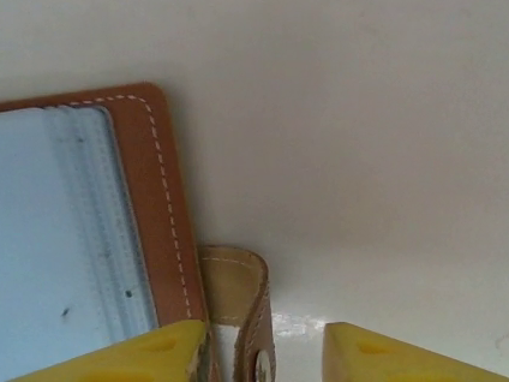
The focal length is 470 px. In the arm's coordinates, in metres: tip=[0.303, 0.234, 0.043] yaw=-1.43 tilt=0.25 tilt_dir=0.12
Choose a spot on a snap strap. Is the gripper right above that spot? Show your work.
Snap strap: pixel (239, 291)
Spot straight below the gripper: (267, 326)
Gap right in the picture: about -0.006 m
Gap up in the picture: about -0.001 m
Picture right, in the arm's axes = (cos(yaw), sin(yaw)) = (cos(-1.43), sin(-1.43)) = (0.140, -0.990)
Picture up, in the arm's axes = (-sin(yaw), cos(yaw)) = (0.990, 0.140)
Move = gap right * picture right + gap up * picture up = -0.006 * (0.140, -0.990) + (-0.001) * (0.990, 0.140) = (-0.002, 0.006) m
Target = tip + move = (0.303, 0.234) + (-0.002, 0.006) = (0.301, 0.240) m
Distance to move = sqrt((-0.002)^2 + 0.006^2) = 0.006 m
Lined up (within 0.02 m)? 0.006 < 0.02, so yes
